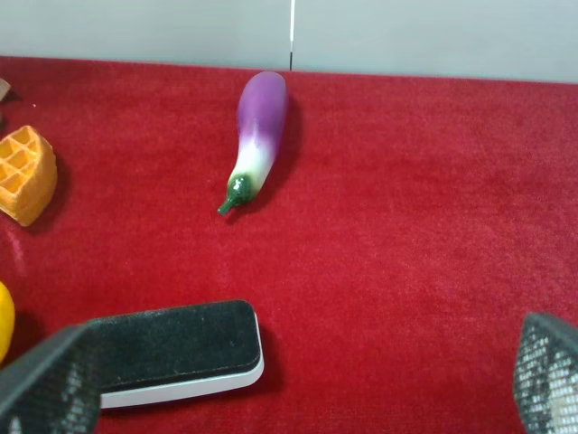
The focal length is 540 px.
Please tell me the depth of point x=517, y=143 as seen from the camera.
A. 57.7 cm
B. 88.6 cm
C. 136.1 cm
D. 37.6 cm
A
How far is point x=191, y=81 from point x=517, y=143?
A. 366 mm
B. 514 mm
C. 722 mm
A
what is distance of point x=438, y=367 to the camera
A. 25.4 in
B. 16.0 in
B
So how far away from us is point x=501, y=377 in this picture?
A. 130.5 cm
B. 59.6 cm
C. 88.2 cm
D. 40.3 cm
D
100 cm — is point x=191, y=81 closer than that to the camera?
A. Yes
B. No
A
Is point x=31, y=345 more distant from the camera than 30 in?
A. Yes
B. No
B
